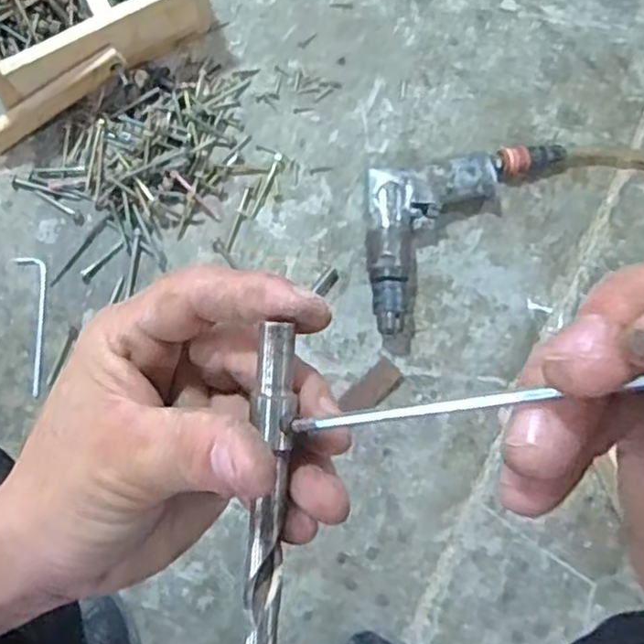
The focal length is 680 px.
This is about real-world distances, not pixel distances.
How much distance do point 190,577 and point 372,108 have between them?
18.99 inches

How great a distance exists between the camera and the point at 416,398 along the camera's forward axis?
26.00 inches

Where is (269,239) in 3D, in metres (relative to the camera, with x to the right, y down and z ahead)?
(-0.056, -0.084, 0.667)

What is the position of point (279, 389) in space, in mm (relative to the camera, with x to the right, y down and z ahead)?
(-12, 17, 181)

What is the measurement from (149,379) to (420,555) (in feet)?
1.615

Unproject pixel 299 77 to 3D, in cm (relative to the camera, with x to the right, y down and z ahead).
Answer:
(-2.6, -26.0, 69.3)

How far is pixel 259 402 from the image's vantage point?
181 millimetres

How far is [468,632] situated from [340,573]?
4.48 inches

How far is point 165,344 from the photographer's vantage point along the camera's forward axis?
20.5 centimetres

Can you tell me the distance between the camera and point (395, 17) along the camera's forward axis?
0.711m

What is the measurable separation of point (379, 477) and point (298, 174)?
0.298 m

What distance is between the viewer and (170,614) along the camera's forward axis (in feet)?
2.038

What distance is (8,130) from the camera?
0.630 m

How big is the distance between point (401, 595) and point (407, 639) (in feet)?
0.111

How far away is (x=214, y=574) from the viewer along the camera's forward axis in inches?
24.51

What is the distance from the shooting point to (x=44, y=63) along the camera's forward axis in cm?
58.6

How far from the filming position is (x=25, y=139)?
66.1cm
